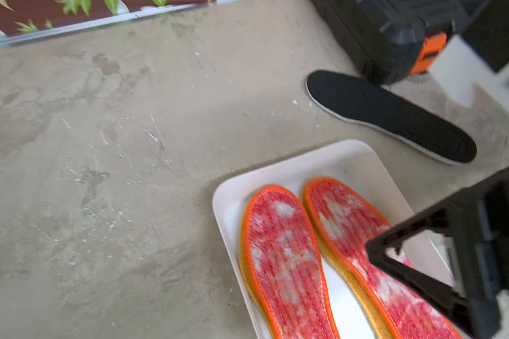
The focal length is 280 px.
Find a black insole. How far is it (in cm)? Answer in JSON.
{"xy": [390, 114], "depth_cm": 37.7}
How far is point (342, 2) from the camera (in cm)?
39.7
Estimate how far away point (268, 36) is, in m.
0.439
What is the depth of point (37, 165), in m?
0.316
